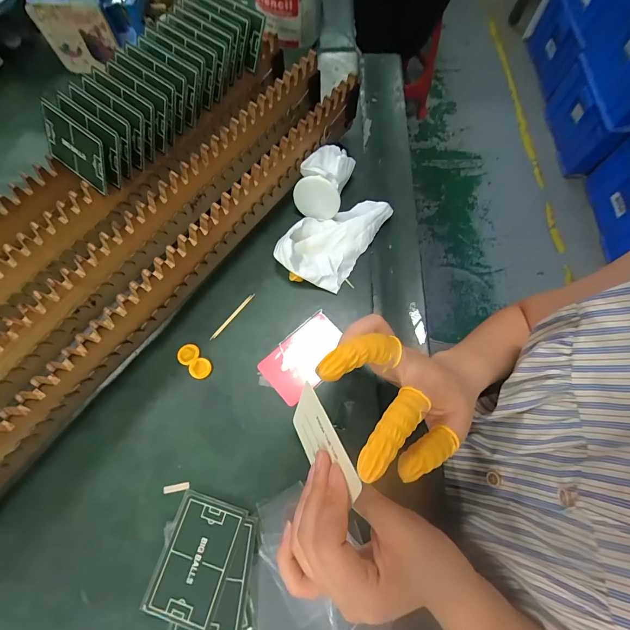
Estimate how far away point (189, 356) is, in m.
0.326
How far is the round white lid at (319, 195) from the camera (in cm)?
36.5
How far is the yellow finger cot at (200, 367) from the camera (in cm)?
32.5
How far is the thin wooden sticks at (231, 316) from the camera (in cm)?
34.5
